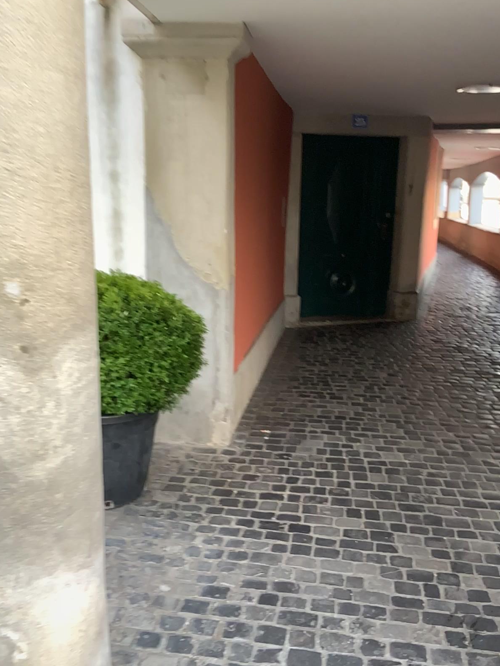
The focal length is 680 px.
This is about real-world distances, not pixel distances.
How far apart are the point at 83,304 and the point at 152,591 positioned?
4.07ft

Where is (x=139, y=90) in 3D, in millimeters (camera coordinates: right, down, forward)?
(-551, -1213, 3365)

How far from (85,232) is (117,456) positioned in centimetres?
154

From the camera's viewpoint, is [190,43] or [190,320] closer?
[190,320]

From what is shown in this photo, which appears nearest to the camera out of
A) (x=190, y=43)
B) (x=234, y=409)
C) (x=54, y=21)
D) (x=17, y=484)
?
(x=54, y=21)

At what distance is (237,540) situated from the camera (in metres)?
2.72

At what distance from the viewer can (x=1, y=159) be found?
1.40 m

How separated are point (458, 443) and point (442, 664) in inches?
71.8

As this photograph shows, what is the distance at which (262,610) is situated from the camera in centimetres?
230

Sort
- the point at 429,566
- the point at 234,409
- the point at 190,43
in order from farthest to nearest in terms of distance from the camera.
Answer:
the point at 234,409 > the point at 190,43 > the point at 429,566

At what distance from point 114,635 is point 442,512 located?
1.52m

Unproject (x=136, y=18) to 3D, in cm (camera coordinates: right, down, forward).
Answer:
(-53, -148, 314)

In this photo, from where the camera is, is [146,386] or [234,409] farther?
[234,409]

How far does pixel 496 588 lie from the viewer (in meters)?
2.43

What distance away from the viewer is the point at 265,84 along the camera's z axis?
4.94 metres

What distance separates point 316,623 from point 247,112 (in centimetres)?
361

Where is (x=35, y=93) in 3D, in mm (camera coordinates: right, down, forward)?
(-446, -499, 1409)

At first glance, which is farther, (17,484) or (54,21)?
(17,484)

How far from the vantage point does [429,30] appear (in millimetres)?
3174

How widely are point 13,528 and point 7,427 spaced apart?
0.24 metres

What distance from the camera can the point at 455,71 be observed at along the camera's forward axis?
13.9 ft

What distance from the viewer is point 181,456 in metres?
3.56

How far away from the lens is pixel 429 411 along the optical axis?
13.9ft
